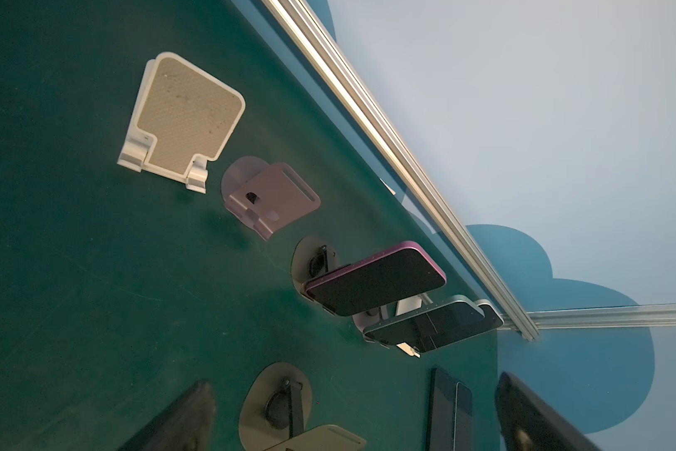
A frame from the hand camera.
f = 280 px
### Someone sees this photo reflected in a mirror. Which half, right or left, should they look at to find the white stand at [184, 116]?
right

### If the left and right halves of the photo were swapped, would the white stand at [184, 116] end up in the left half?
no

